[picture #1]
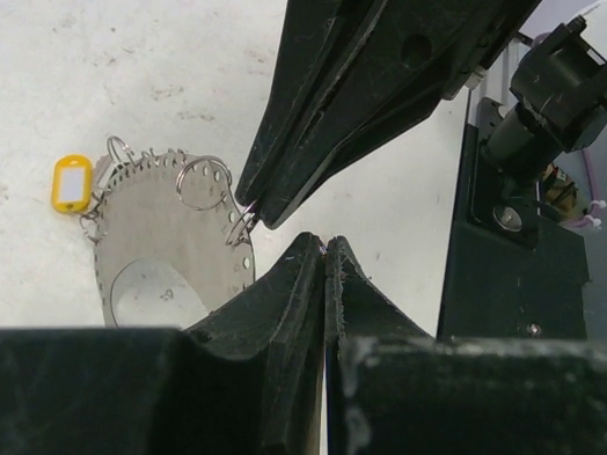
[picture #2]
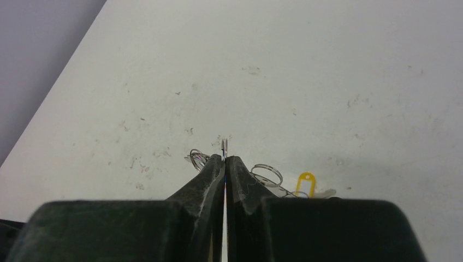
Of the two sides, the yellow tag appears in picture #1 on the left.
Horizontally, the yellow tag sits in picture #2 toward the right.
